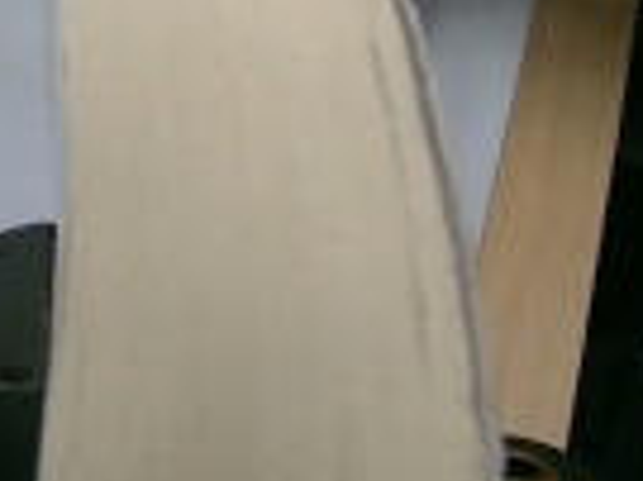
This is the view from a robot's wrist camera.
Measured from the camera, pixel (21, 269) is 10.3 centimetres away.
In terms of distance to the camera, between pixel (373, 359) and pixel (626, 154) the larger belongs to pixel (626, 154).
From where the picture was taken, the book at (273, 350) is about 6.9 centimetres away.
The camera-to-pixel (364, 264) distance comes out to 7.2 centimetres.
